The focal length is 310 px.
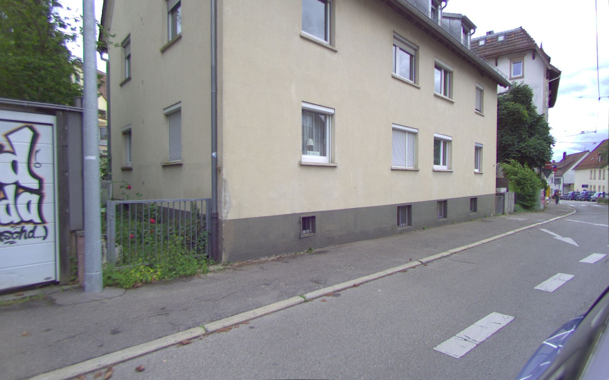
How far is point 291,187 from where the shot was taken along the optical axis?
7.09 metres

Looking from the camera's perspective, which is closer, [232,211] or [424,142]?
[232,211]

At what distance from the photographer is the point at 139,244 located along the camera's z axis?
693cm

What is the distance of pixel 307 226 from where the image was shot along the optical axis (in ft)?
26.1

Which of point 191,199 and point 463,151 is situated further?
point 463,151

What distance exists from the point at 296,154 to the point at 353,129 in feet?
7.23

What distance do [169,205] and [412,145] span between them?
813cm

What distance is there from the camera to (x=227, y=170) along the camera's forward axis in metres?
5.99

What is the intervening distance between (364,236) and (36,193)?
288 inches

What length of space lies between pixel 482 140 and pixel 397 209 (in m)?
8.61

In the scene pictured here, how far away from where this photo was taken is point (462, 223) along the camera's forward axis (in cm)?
1327

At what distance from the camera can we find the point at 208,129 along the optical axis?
6.34m

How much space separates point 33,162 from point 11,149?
26 centimetres

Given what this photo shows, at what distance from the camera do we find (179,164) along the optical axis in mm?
7433

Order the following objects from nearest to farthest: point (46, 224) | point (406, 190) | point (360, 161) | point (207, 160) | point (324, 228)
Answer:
1. point (46, 224)
2. point (207, 160)
3. point (324, 228)
4. point (360, 161)
5. point (406, 190)

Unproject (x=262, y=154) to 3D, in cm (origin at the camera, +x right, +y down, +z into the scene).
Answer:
(-79, -64, 654)

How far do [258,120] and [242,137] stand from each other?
543mm

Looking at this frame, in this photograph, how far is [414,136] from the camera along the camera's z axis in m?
11.2

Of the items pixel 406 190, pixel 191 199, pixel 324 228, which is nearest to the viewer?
pixel 191 199

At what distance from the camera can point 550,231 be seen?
11.5 meters

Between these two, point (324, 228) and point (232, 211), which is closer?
point (232, 211)

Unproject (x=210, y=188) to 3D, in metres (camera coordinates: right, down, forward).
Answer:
(-1.80, 0.04, 6.29)

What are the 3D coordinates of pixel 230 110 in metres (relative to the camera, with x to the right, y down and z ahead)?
(-1.34, -1.40, 6.00)
